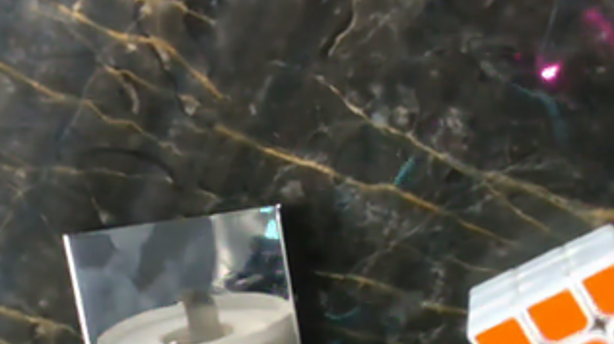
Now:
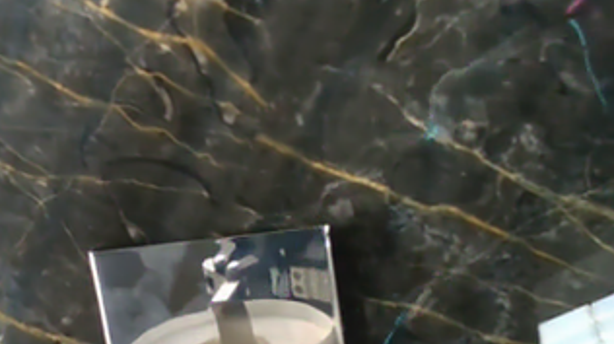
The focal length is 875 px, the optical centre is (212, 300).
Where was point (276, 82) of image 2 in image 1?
[231, 76]
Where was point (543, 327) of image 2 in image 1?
[472, 291]
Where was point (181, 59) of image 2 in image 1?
[146, 57]
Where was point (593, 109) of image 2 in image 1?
[509, 94]
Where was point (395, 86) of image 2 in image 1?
[336, 77]
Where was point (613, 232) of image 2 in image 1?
[531, 203]
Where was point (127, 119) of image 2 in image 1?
[98, 113]
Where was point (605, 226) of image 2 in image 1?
[524, 198]
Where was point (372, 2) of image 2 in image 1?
[313, 3]
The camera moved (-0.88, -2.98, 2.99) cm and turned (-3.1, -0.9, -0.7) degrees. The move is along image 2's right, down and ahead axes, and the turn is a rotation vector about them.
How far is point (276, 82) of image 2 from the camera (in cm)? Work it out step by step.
Same point in image 1: (231, 76)
Lens distortion: small
Without the rotation = (231, 76) rotated by (3.1, 0.9, 0.7) degrees = (248, 25)
Disparity in y = 25 − 82 = -57 px
Pixels from centre = 25 − 300 = -275 px
Depth = (focal length × move down − pixels from centre × move ahead) / disparity = (875 × (-2.98) − (-275) × 2.99) / (-57) = (-2607.5 − (-822.25)) / (-57) = -1785.25 / (-57) = 31.3 cm
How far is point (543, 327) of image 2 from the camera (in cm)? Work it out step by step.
Same point in image 1: (472, 291)
Lens distortion: small
Without the rotation = (472, 291) rotated by (3.1, 0.9, 0.7) degrees = (488, 247)
Disparity in y = 247 − 327 = -80 px
Pixels from centre = 247 − 300 = -53 px
Depth = (focal length × move down − pixels from centre × move ahead) / disparity = (875 × (-2.98) − (-53) × 2.99) / (-80) = (-2607.5 − (-158.47)) / (-80) = -2449.03 / (-80) = 30.6 cm
